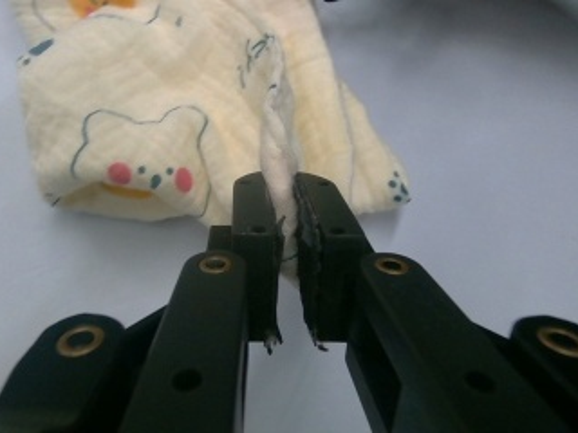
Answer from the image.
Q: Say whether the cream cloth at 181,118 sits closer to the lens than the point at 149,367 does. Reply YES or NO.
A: NO
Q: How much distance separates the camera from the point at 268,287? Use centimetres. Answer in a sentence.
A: From the viewpoint of this photo, the point at 268,287 is 8.6 centimetres away.
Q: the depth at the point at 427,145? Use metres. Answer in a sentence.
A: The point at 427,145 has a depth from the camera of 0.215 metres.
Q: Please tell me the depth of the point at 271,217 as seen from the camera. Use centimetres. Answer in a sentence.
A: The point at 271,217 has a depth from the camera of 9.1 centimetres.
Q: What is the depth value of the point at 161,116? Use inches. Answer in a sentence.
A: The point at 161,116 has a depth from the camera of 5.3 inches.
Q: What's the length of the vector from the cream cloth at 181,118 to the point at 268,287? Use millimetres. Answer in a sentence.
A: Measured point to point, the cream cloth at 181,118 and the point at 268,287 are 77 millimetres apart.
